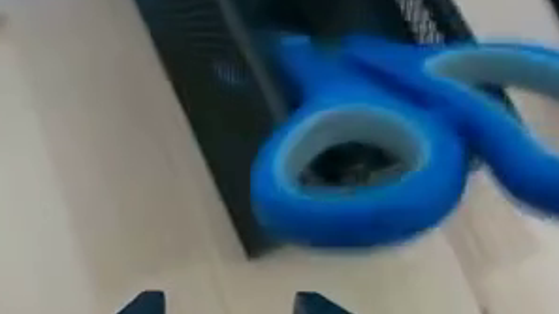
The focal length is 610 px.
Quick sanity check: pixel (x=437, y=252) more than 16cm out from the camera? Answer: Yes.
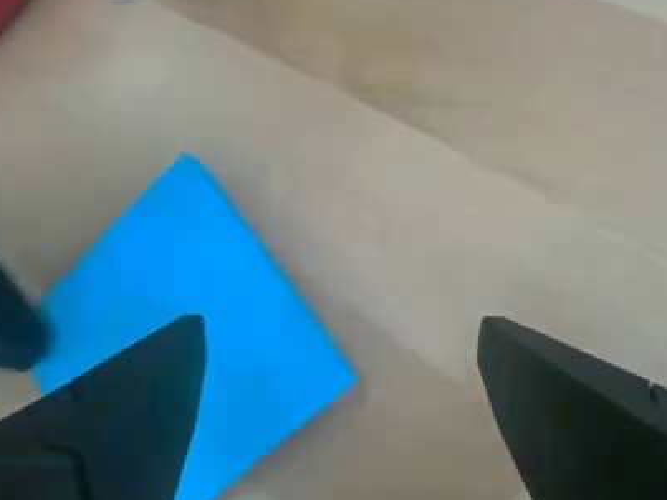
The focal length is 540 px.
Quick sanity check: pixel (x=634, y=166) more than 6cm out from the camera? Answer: Yes.
